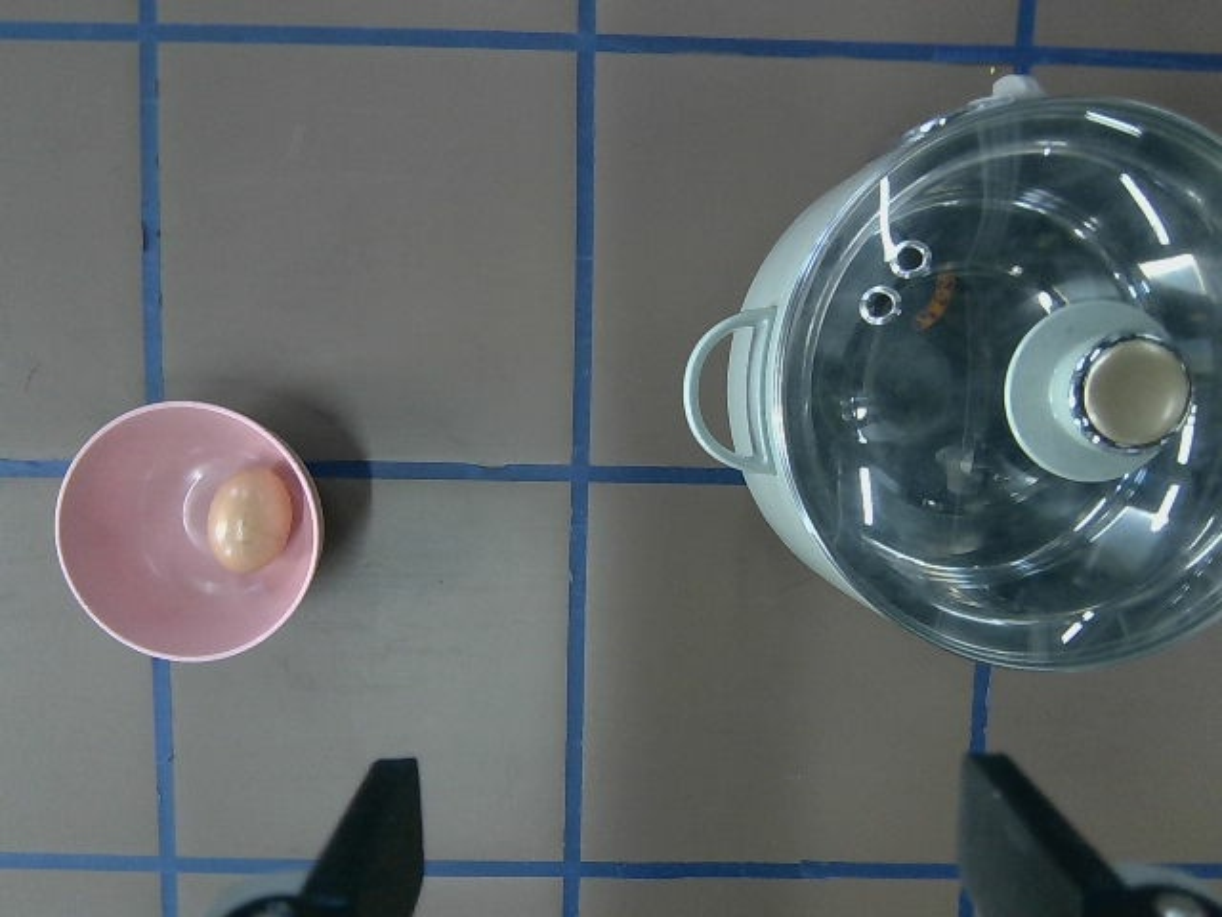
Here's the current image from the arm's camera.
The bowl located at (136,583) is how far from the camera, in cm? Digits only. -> 47.7
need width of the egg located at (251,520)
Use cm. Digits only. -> 5.4
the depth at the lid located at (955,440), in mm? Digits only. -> 460
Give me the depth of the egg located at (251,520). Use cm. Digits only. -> 47.0
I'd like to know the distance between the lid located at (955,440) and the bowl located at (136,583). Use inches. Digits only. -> 17.5
